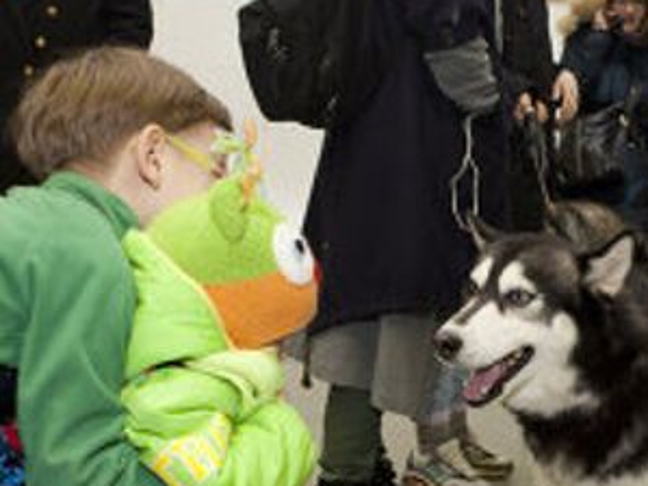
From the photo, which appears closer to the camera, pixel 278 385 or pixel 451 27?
pixel 278 385

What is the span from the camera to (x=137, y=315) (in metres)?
1.46

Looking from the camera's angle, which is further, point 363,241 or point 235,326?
point 363,241

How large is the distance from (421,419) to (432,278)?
42 centimetres

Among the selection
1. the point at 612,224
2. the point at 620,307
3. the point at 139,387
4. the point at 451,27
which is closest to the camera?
the point at 139,387

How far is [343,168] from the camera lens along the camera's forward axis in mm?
3056

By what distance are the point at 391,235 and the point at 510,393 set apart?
771 mm

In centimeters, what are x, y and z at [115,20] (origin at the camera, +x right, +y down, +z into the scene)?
(-54, -58, 350)

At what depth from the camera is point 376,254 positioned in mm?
2995

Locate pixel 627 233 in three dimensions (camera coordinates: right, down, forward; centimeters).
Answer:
(56, -2, 229)

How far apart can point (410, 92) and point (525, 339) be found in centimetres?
90

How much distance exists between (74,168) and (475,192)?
1.44m

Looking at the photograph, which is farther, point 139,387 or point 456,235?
point 456,235

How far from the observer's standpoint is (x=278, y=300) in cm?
156

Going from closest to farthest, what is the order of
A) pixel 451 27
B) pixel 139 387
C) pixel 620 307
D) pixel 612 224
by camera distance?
1. pixel 139 387
2. pixel 620 307
3. pixel 451 27
4. pixel 612 224

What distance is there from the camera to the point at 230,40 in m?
6.05

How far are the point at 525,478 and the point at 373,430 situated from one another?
99 cm

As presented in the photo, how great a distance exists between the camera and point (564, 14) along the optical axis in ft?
18.0

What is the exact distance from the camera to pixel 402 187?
296cm

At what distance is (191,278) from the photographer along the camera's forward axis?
1.54 meters

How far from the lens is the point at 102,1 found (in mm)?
3447

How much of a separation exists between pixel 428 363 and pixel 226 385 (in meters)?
1.63

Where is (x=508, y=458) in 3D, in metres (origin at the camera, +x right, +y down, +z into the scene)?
(0.60, 0.71, 4.09)
